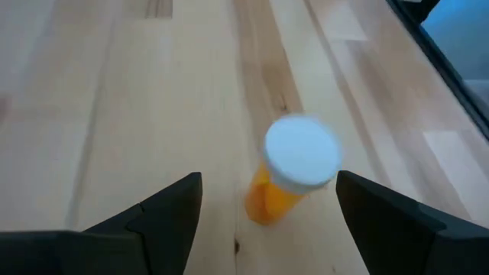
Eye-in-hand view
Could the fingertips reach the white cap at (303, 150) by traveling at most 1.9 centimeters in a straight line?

no

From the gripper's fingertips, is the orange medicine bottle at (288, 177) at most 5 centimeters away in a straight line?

yes

